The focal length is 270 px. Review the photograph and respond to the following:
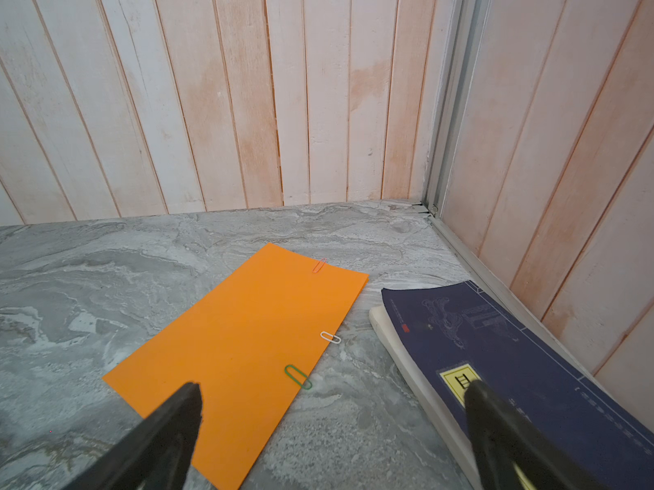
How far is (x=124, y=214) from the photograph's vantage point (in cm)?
49.2

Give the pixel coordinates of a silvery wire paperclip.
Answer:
[330, 337]

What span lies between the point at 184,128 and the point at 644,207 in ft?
1.798

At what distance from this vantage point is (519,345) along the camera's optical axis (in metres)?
0.231

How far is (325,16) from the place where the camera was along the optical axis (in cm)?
37.9

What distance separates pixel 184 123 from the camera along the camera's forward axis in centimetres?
42.9

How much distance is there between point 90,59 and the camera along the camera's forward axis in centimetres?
37.9

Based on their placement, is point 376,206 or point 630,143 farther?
point 376,206

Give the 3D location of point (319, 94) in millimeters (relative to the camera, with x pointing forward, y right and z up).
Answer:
(427, -11, 220)

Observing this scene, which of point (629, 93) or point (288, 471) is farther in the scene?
point (629, 93)

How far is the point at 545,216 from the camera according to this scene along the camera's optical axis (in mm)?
312

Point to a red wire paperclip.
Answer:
(319, 266)

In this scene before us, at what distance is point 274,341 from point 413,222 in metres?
0.287

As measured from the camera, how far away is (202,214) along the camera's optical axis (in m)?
0.480

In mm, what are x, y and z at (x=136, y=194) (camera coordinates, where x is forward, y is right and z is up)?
(475, -323, 81)

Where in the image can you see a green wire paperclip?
(298, 376)

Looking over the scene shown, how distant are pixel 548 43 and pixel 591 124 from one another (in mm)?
105

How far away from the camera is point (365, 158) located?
1.593ft

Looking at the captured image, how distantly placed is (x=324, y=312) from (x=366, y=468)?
0.130m

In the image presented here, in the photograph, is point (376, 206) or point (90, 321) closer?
point (90, 321)

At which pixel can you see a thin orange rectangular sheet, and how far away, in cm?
(238, 339), 26.2 cm

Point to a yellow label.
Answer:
(460,381)
